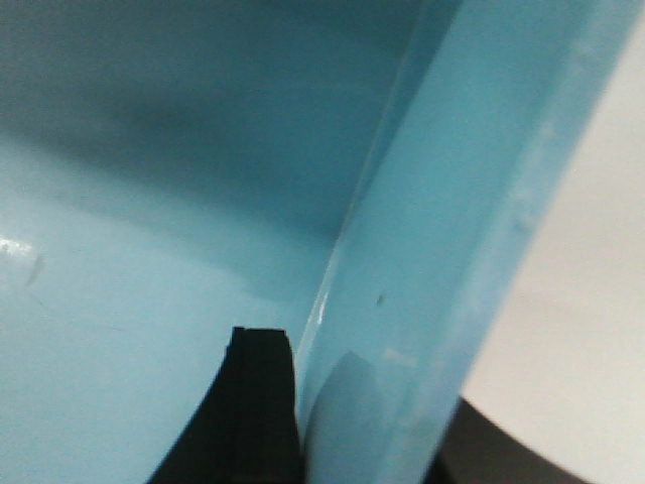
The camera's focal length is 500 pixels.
the depth at the surface at column 482, row 460, in millimetres? Leave out the unit.
=> 63
the depth at the surface at column 245, row 397, in millimetres? Leave out the unit.
=> 83
the depth at the surface at column 442, row 391, in millimetres? Leave out the unit.
=> 60
the depth at the surface at column 91, row 344, in millimetres? Leave out the unit.
=> 175
the depth at the surface at column 501, row 130, in millimetres? Leave out the unit.
=> 63
the depth at the surface at column 496, row 128, in millimetres? Leave out the unit.
=> 65
How far into the scene is the surface at column 131, row 82, counting from the camera, in millimetres? Leave out the unit.
=> 168
The surface at column 482, row 460 from the surface at column 501, row 130, distance, in millimetres? Leave out the unit.
=> 41
